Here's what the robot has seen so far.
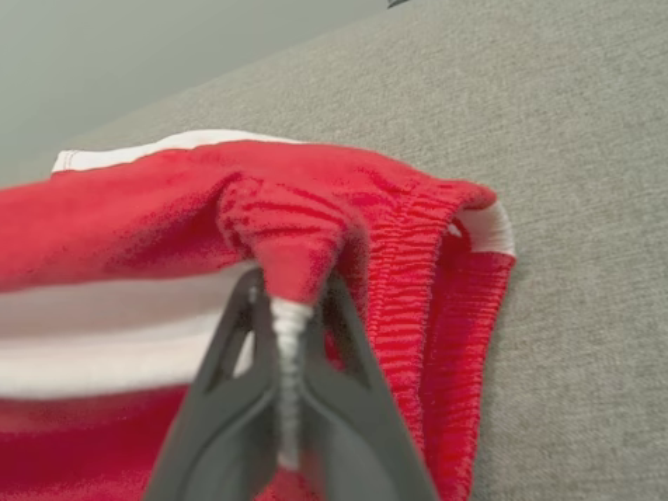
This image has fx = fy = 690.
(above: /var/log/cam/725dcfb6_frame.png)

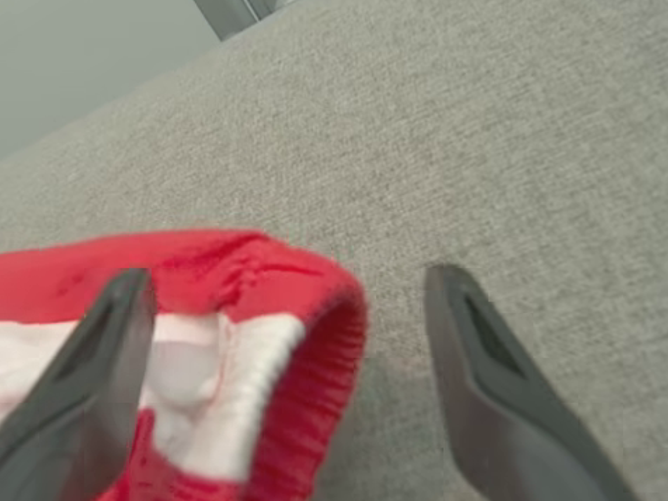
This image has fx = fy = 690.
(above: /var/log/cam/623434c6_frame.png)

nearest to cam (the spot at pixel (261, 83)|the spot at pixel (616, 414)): The spot at pixel (616, 414)
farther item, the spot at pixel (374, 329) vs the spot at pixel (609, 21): The spot at pixel (609, 21)
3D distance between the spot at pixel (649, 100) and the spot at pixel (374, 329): 75 millimetres
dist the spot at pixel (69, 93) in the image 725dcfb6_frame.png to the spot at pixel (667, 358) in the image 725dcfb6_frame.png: 790 millimetres
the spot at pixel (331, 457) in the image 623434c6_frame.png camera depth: 125 millimetres
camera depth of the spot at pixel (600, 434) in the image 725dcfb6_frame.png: 164 millimetres
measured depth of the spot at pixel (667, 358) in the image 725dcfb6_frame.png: 169 millimetres
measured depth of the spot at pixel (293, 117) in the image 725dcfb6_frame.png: 329 millimetres
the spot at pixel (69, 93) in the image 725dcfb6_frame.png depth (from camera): 814 millimetres
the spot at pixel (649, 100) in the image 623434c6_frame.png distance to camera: 151 millimetres
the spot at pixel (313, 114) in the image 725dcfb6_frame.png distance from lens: 321 millimetres
